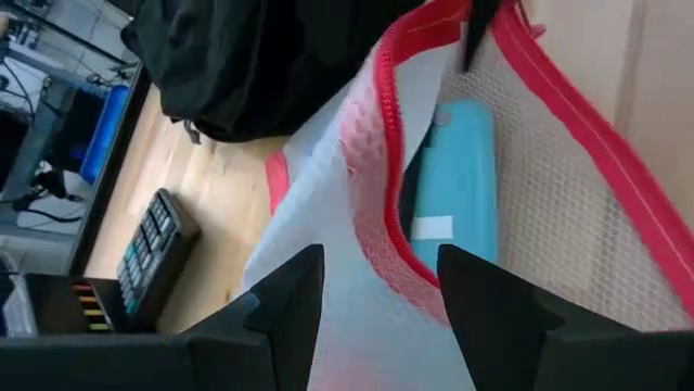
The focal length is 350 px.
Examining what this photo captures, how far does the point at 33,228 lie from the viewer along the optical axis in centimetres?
230.4

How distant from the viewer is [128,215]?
0.461 m

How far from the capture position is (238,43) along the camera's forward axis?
216 mm

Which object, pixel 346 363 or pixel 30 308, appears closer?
pixel 346 363

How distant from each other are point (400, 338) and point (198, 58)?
0.226 meters

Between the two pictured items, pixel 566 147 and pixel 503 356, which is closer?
pixel 503 356

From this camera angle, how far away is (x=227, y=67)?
0.741 feet

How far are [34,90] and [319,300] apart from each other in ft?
9.007

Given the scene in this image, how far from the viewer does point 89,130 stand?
6.995 ft

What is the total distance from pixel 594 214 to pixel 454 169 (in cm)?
7.2

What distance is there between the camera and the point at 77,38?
8.148 ft

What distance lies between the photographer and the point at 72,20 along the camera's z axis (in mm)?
2537

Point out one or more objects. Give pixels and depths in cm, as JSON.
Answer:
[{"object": "turquoise case", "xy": [461, 178], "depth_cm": 19.4}]

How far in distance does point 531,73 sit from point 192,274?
1.105 feet

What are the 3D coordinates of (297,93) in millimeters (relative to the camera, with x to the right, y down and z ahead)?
(-38, -76, 254)

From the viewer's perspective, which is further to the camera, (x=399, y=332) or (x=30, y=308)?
(x=30, y=308)

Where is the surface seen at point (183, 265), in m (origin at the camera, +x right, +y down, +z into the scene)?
(-0.169, 0.068, 0.355)

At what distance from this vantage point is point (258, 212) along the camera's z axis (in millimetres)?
318
